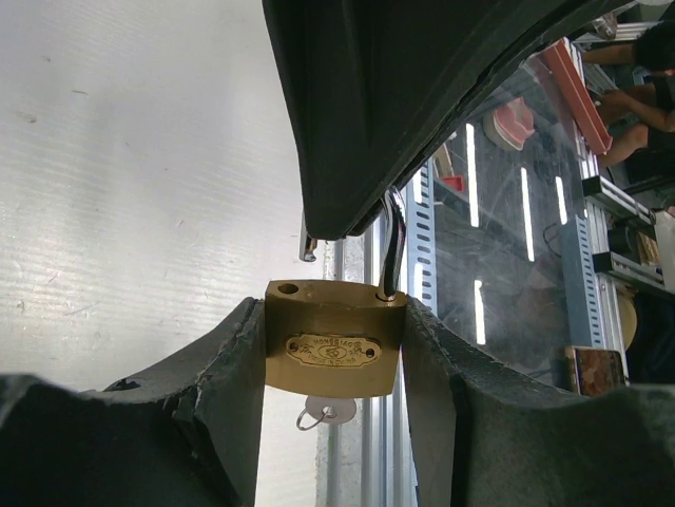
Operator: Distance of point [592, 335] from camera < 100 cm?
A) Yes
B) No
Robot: A)
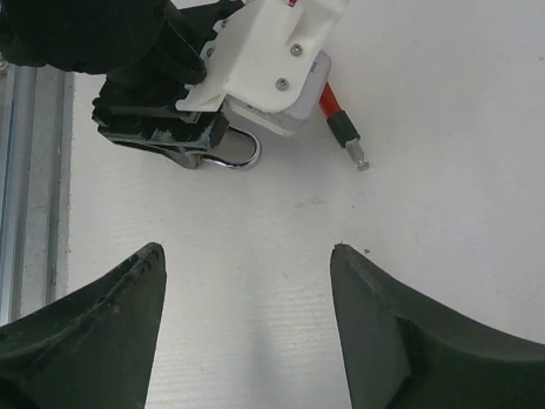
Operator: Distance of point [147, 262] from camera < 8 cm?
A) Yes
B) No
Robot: B)
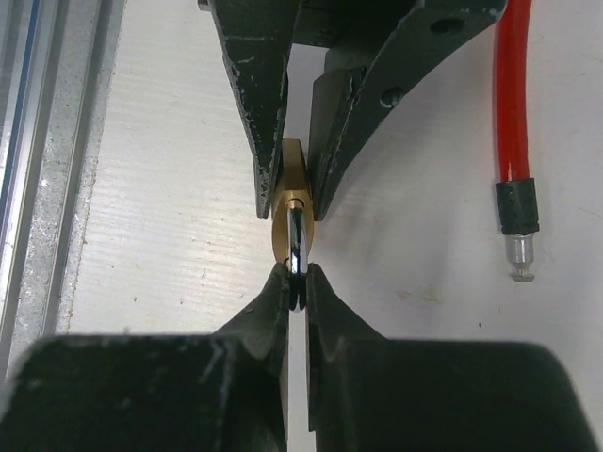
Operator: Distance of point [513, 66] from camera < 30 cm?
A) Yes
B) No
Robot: A)
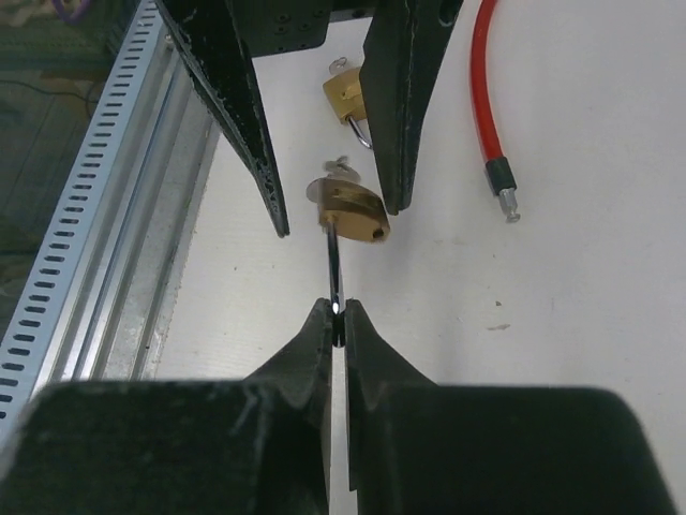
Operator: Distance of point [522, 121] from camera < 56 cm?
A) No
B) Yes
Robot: B)
